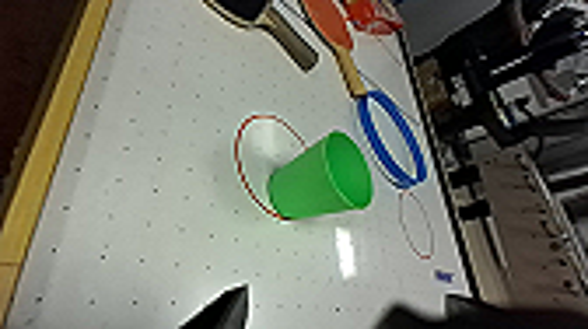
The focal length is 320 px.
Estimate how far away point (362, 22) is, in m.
0.708
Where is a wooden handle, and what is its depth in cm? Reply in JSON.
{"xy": [348, 68], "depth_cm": 56.1}
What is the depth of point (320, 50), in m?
0.541
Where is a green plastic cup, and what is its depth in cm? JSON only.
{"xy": [320, 187], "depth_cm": 27.6}
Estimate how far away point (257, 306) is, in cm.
27.1
